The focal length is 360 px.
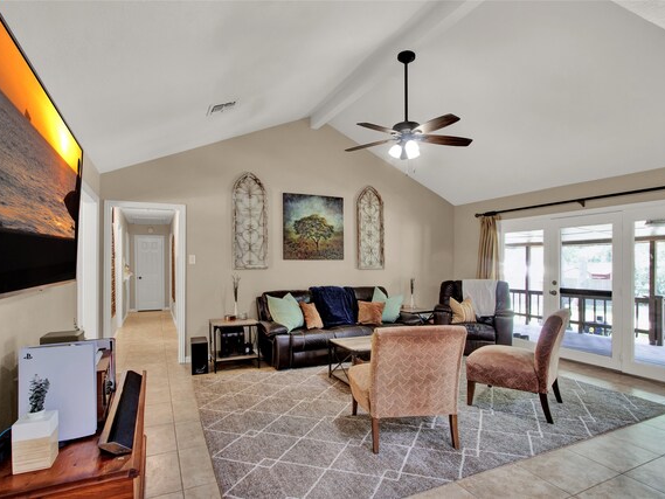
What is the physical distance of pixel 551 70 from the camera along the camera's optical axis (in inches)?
135

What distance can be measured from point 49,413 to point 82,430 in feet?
0.54

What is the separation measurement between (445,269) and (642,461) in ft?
14.3

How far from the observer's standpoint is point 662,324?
410cm

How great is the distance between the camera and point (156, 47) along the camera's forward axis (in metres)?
2.01

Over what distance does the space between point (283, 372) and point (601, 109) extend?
4.34m

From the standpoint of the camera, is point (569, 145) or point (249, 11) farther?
point (569, 145)

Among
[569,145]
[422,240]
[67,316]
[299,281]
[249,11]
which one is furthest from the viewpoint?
[422,240]

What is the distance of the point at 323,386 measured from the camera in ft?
12.2

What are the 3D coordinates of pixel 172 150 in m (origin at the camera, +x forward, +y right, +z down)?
(4.37, -1.95, -1.21)

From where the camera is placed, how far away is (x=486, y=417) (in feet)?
9.90

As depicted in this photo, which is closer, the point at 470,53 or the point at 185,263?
the point at 470,53

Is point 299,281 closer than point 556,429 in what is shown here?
No

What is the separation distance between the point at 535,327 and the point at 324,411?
397 centimetres

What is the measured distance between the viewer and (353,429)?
2771mm

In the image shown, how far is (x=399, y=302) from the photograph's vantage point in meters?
5.21

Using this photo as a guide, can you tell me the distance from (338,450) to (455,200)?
16.8ft

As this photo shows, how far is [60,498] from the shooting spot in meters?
1.14

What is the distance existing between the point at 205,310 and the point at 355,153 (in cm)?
330

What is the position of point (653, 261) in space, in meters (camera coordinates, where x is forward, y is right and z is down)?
(4.16, 3.63, 0.13)

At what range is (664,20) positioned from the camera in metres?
1.80

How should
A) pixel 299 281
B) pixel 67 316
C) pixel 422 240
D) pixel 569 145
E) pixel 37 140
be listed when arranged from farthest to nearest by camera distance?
1. pixel 422 240
2. pixel 299 281
3. pixel 569 145
4. pixel 67 316
5. pixel 37 140

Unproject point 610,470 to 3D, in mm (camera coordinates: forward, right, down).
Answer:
(2300, 1740, 1384)
